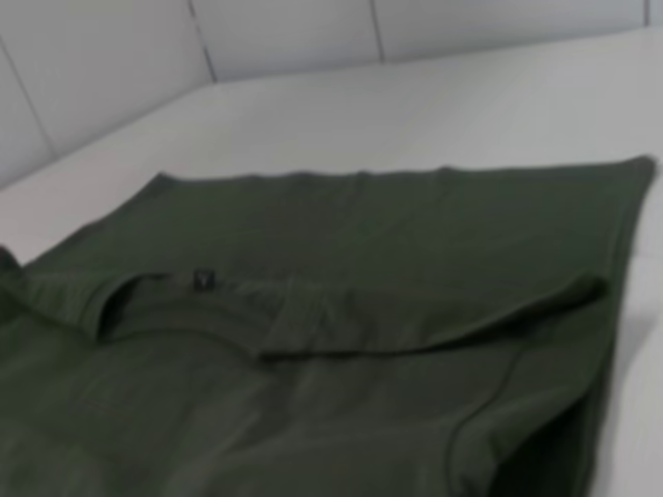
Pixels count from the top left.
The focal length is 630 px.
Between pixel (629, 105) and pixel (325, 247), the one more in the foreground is pixel (325, 247).
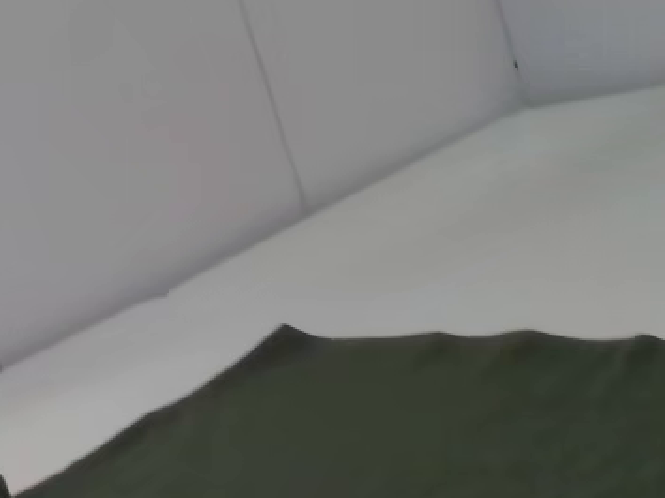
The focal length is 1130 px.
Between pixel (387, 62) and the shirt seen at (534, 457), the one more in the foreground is the shirt seen at (534, 457).
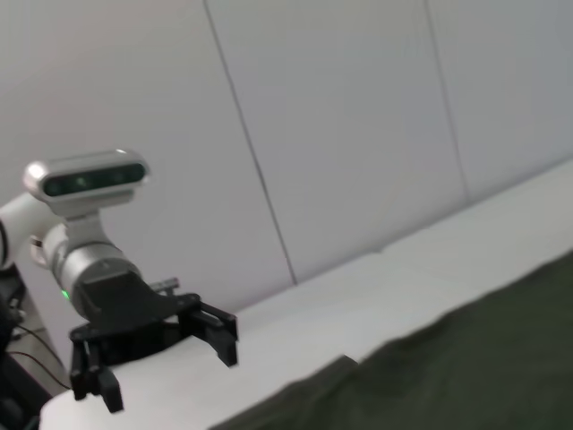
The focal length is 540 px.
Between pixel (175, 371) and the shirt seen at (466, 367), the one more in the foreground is the shirt seen at (466, 367).
